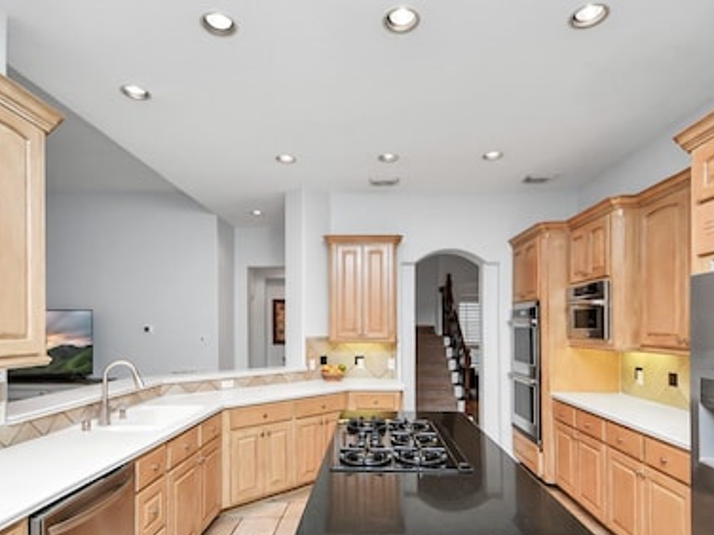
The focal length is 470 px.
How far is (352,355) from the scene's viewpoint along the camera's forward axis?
498 centimetres

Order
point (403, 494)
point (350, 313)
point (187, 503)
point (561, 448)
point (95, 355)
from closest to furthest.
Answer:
point (403, 494)
point (187, 503)
point (561, 448)
point (350, 313)
point (95, 355)

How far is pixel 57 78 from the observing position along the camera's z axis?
2.74 meters

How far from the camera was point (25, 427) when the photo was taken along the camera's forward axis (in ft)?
7.26

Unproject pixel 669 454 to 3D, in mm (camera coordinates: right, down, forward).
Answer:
(1666, 1009, 2450)

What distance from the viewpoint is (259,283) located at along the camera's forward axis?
25.2 ft

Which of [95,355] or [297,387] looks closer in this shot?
[297,387]

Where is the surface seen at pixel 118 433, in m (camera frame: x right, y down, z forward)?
(-1.29, 0.91, 2.45)

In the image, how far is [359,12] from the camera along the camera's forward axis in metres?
2.22

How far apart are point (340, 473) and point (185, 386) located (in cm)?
260

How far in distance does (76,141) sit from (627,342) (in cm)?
505

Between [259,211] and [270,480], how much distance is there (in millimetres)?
3403

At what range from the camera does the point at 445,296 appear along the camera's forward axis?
8.81 metres

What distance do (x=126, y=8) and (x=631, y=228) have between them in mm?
3304

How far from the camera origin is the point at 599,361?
402cm

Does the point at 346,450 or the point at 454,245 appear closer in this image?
the point at 346,450

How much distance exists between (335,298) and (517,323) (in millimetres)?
1826

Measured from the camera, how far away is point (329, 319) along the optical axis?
476cm

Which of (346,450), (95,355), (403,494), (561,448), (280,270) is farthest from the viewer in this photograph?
(280,270)

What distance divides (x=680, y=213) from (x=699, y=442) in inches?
59.6

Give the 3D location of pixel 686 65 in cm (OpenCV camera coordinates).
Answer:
(177, -107, 270)

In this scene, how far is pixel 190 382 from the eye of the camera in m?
3.89

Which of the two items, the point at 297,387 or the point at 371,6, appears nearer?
the point at 371,6
